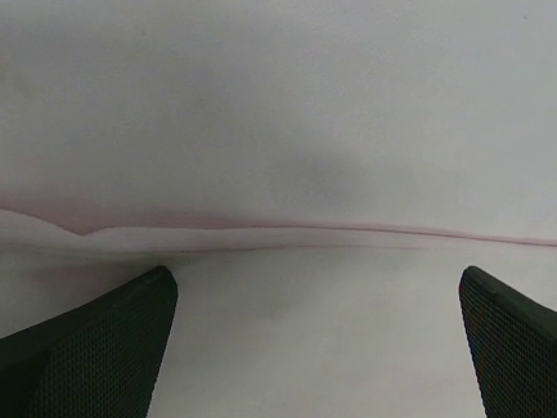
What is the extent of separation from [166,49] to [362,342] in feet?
0.419

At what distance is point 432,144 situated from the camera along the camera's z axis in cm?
17.7

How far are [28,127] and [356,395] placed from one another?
0.503ft

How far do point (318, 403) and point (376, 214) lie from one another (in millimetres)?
80

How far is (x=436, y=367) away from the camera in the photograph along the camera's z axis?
21.7 cm

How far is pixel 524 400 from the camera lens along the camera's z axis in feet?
0.311

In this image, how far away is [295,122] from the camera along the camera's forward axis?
15.6cm

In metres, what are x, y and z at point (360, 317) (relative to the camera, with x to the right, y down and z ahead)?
(0.032, 0.041, 0.191)

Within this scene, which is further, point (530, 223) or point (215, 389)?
point (530, 223)

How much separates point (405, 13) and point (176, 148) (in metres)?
0.083

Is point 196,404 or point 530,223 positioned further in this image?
point 530,223

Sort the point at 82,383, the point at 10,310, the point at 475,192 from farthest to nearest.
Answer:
the point at 475,192 → the point at 10,310 → the point at 82,383

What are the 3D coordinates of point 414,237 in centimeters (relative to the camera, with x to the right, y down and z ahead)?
(5.2, 1.1, 18.8)

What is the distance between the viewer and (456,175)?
0.186 m

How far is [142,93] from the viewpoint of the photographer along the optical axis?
0.453 feet

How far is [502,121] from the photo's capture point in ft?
0.607

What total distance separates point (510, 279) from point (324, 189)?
0.357 ft

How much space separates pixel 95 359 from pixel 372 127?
4.23 inches

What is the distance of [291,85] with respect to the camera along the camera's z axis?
151 mm

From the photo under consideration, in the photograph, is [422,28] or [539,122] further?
[539,122]

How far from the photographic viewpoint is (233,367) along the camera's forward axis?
177mm

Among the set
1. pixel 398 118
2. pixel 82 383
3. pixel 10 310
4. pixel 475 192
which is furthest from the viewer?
pixel 475 192

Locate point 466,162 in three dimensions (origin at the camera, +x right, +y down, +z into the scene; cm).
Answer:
(7.2, -1.8, 18.5)
